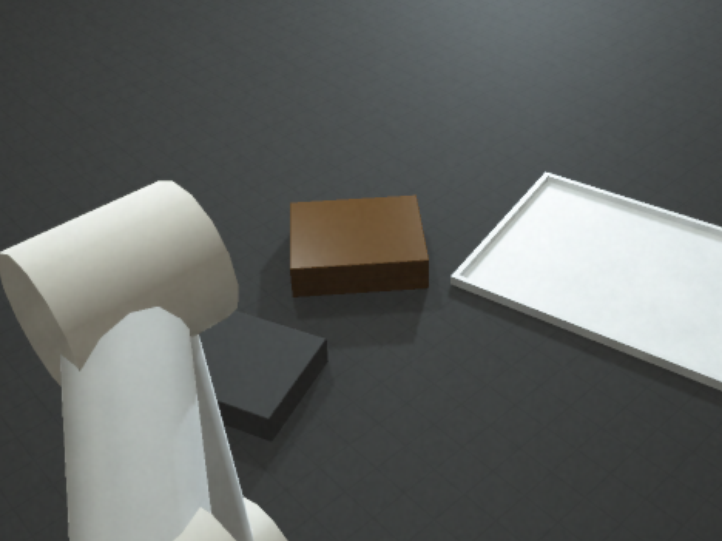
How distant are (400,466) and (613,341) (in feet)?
0.862

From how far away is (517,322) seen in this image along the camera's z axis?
3.074 feet

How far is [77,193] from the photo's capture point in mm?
1151

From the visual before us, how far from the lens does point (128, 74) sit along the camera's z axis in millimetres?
1405

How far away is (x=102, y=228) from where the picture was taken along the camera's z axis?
383 millimetres

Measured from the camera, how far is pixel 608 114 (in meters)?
1.265

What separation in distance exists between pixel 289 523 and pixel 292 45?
0.925 metres

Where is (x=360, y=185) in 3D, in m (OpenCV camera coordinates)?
(-0.001, -0.109, 1.145)

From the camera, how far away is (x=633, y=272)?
3.248 ft

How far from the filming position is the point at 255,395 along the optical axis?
827 millimetres

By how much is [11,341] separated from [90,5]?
89.1cm

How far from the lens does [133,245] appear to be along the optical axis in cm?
38.0

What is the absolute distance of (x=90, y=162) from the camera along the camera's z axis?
1.207m

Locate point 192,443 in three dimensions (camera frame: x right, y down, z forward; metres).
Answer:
(-0.069, 0.070, 0.368)

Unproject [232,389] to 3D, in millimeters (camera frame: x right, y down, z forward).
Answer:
(-119, 110, 834)

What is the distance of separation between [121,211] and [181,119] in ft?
3.056
